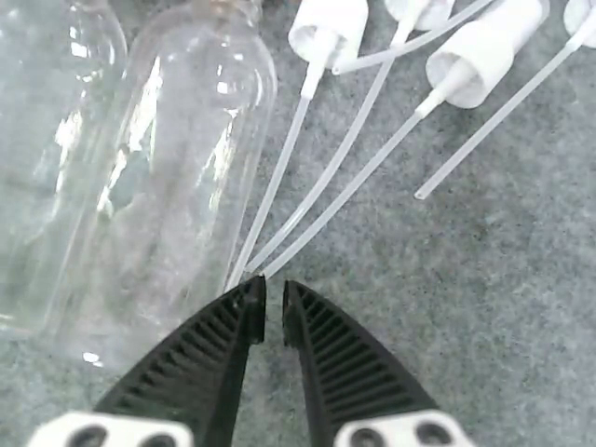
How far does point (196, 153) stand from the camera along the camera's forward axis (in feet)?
0.457

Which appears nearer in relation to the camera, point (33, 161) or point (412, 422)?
point (412, 422)

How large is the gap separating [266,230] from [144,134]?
0.167ft

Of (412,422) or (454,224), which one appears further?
(454,224)

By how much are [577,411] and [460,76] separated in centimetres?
11.9

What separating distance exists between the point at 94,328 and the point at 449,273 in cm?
11.6

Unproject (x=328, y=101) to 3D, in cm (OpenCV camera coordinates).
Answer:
(0.8, -4.2, 14.5)

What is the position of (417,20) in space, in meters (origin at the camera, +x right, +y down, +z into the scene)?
(0.038, -0.070, 0.145)

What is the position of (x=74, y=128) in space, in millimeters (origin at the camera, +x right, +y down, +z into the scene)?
(-75, -31, 137)

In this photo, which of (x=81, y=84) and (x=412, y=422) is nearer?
(x=412, y=422)

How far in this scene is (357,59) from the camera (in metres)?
0.146

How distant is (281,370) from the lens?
0.135 meters

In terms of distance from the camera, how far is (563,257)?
5.78 inches

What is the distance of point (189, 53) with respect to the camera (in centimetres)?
14.3

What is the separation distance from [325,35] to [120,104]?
0.070m

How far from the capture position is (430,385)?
139 mm

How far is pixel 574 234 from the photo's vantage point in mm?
148

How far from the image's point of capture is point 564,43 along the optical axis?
0.155m

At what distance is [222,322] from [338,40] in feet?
0.308

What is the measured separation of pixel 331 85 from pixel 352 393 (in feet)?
0.335

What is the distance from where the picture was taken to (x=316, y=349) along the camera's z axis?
0.325ft
